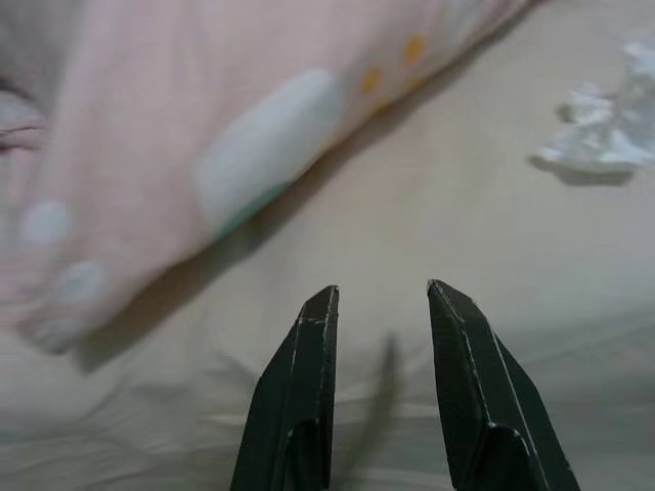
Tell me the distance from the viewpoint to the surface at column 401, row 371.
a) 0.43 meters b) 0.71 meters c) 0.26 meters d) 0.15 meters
d) 0.15 meters
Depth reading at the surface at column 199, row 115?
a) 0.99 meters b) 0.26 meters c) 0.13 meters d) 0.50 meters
c) 0.13 meters
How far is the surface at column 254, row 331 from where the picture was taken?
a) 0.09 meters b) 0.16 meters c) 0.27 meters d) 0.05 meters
b) 0.16 meters
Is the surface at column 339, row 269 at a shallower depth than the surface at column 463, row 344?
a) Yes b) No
b) No
